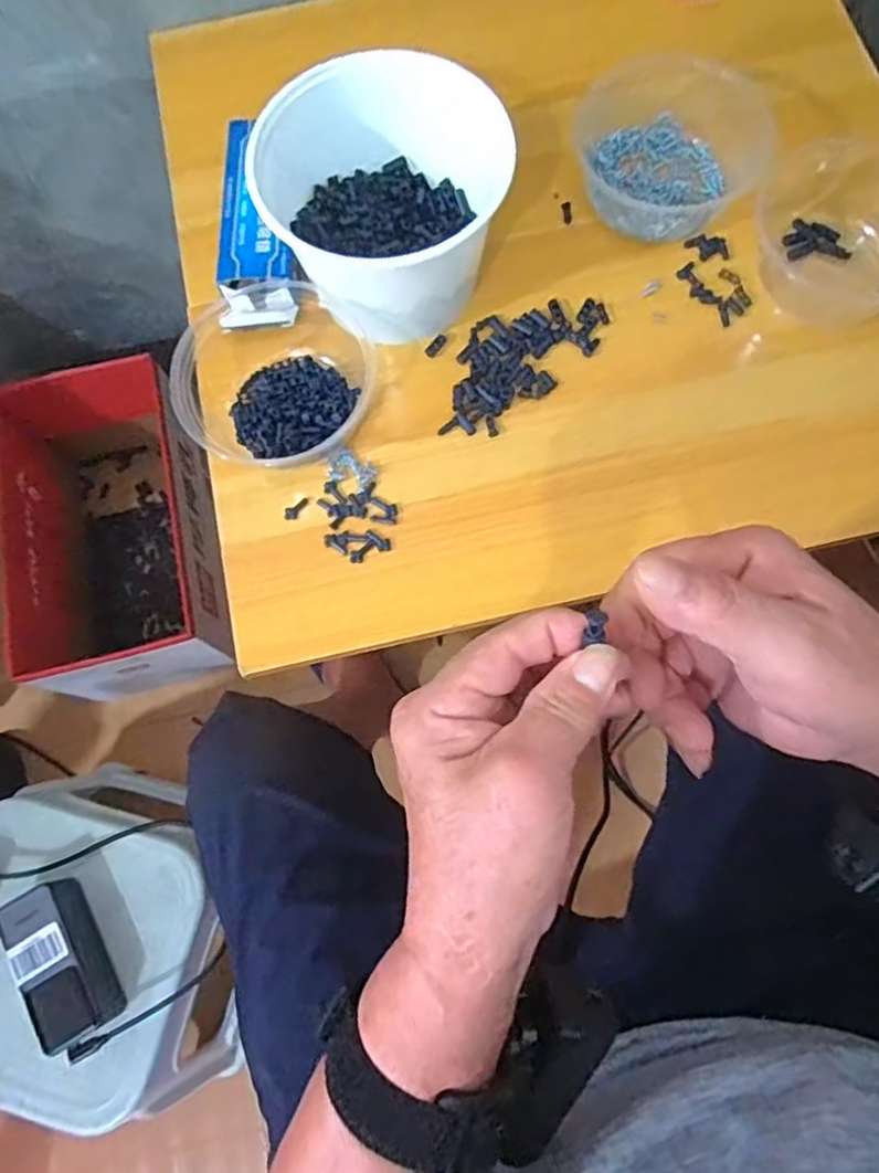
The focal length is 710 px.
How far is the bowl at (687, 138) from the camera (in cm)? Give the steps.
Edge pixels: (575, 148), (774, 148)
Physical span ~ 15.2 cm
Span in the image = 774 - 575 = 199 px
Distance from the camera = focal length * physical span / span in the image = 710 * 15.2 / 199 = 54.2 cm
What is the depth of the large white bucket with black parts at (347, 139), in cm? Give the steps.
Edge pixels: (380, 49), (382, 345)
Physical span ~ 20.7 cm
Span in the image = sqrt((382 - 380)**2 + (345 - 49)**2) = 296 px
Distance from the camera = focal length * physical span / span in the image = 710 * 20.7 / 296 = 49.7 cm
